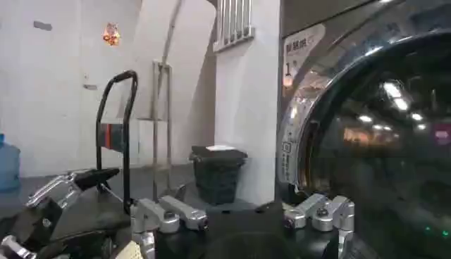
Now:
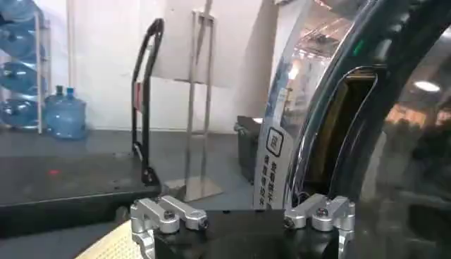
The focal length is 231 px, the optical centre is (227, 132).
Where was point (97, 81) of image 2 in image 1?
[31, 124]
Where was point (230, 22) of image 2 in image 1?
[182, 69]
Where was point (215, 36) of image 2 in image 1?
[171, 80]
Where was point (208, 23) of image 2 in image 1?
[166, 71]
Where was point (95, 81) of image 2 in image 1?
[28, 125]
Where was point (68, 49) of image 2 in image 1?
out of view
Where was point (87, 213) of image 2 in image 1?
[75, 250]
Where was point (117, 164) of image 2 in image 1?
[88, 203]
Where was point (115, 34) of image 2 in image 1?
[52, 75]
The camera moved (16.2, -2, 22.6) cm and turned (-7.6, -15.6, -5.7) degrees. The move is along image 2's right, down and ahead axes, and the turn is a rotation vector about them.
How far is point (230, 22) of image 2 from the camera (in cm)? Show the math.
Same point in image 1: (182, 69)
Lens distortion: small
Without the rotation = (182, 69) rotated by (7.6, 15.6, 5.7) degrees = (253, 34)
Parallax in x = 253 - 230 = 23 px
Pixels from centre = 253 - 227 = 26 px
Depth = (focal length × move right - pixels from centre × move ahead) / parallax = (231 × 16.2 - 26 × 22.6) / 23 = (3742.2 - 587.6) / 23 = 3154.6 / 23 = 137.2 cm
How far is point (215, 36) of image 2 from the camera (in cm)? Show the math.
Same point in image 1: (171, 80)
Lens distortion: small
Without the rotation = (171, 80) rotated by (7.6, 15.6, 5.7) degrees = (241, 46)
Parallax in x = 241 - 215 = 26 px
Pixels from centre = 241 - 227 = 14 px
Depth = (focal length × move right - pixels from centre × move ahead) / parallax = (231 × 16.2 - 14 × 22.6) / 26 = (3742.2 - 316.4) / 26 = 3425.8 / 26 = 131.8 cm
